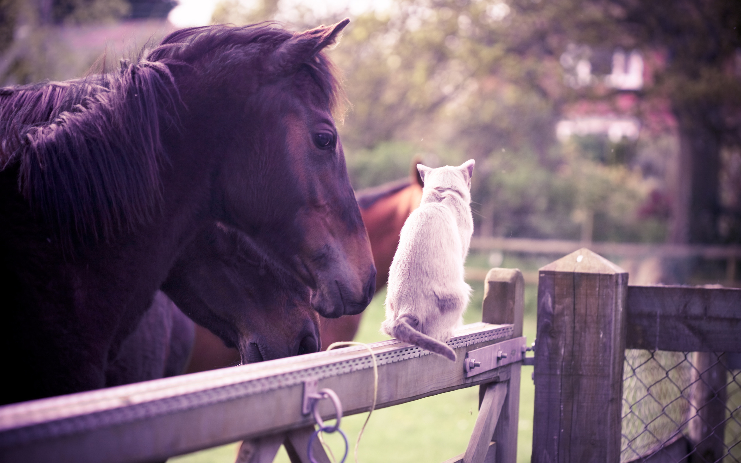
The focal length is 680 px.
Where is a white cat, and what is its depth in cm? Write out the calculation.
Position in the image: (433, 263)
Edge pixels: (418, 344), (450, 167)
Size in pixels = √((450 - 418)² + (344 - 167)²) = 180 px
Real size ≈ 33.1 cm
Distance = focal length × real size / size in pixels = 680 × 33.1 / 180 = 125.0 cm
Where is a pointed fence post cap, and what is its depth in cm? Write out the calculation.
Position in the image: (583, 264)
Edge pixels: (541, 267), (626, 272)
Size in pixels = √((626 - 541)² + (272 - 267)²) = 85 px
Real size ≈ 18.6 cm
Distance = focal length × real size / size in pixels = 680 × 18.6 / 85 = 148.8 cm
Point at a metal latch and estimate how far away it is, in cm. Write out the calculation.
Position in the image: (494, 356)
Edge pixels: (463, 367), (526, 344)
Size in pixels = √((526 - 463)² + (367 - 344)²) = 67 px
Real size ≈ 13.8 cm
Distance = focal length × real size / size in pixels = 680 × 13.8 / 67 = 140.1 cm
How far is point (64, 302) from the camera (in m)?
1.230
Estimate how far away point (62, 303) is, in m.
1.226
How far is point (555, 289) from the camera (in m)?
1.485
